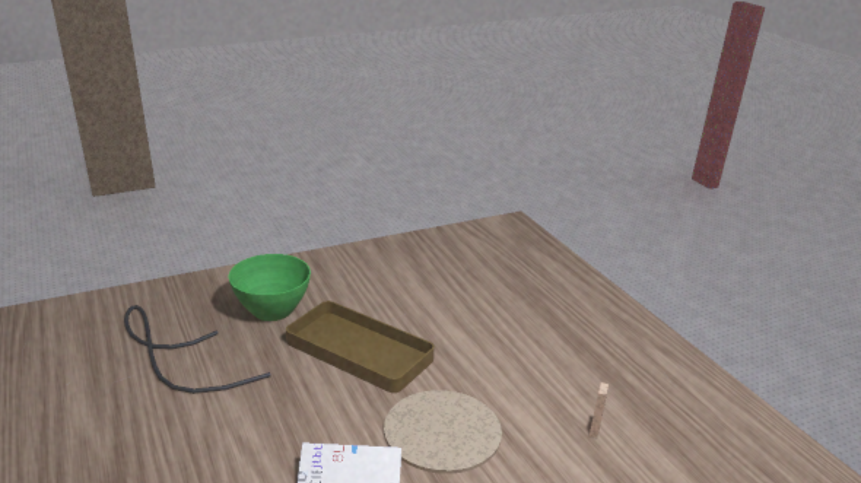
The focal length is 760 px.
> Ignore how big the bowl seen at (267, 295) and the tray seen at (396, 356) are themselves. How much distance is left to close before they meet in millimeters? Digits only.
15
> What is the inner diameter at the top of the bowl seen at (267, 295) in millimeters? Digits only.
84
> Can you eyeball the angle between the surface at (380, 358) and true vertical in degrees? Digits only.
90
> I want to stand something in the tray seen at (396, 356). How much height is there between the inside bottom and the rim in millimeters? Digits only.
15
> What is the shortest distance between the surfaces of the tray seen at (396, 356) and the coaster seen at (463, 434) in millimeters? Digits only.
14
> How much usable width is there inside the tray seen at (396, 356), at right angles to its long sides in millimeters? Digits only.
69
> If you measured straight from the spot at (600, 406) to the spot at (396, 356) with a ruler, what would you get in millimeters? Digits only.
212
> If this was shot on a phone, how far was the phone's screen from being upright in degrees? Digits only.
28
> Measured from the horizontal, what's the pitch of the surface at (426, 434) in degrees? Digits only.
0
